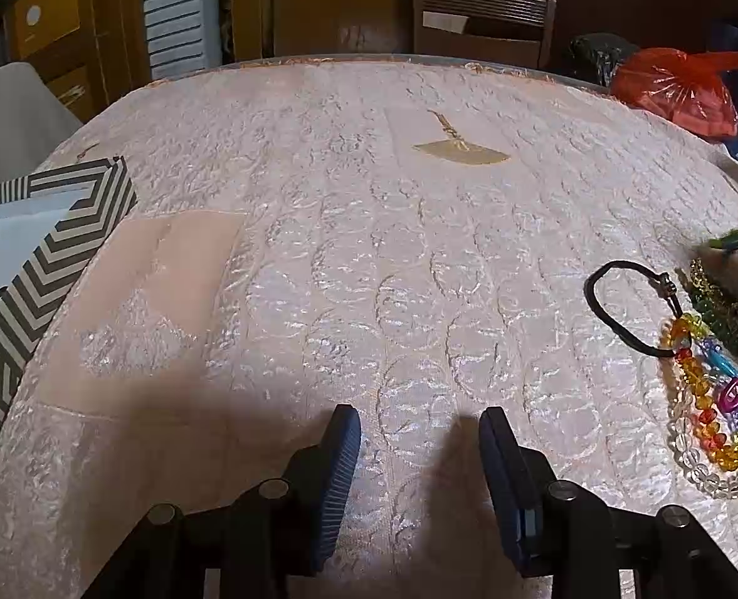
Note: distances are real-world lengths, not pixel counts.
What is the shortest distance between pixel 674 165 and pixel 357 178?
35.8cm

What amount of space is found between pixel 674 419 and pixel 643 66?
24.27 inches

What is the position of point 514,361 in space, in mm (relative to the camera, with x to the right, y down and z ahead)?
(57, 24, 143)

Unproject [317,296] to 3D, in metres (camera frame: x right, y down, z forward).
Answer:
(-0.023, -0.002, 0.168)

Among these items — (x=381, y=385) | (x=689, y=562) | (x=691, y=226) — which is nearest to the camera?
(x=689, y=562)

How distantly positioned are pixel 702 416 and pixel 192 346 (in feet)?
0.737

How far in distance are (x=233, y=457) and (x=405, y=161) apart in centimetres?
21.6

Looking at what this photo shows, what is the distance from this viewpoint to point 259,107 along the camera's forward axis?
34.9 cm

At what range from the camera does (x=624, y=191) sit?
24.9 cm

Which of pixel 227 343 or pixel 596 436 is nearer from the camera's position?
pixel 596 436

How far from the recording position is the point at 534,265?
18.3 cm

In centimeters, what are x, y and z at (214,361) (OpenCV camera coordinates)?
(-6.2, 2.4, 14.4)

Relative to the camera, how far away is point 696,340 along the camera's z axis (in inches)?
5.55

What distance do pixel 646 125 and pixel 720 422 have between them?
0.476m

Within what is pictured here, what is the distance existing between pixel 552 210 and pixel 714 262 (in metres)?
0.120

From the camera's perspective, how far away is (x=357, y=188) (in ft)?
0.757

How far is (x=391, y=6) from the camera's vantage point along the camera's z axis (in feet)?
2.540

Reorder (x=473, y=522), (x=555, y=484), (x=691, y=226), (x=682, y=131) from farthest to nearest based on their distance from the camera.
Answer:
1. (x=682, y=131)
2. (x=691, y=226)
3. (x=473, y=522)
4. (x=555, y=484)

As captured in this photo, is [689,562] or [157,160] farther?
[157,160]

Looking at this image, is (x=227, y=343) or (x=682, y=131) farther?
(x=682, y=131)

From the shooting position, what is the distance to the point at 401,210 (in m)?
0.214

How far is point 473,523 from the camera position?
101 mm

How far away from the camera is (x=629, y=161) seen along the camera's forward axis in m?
0.294
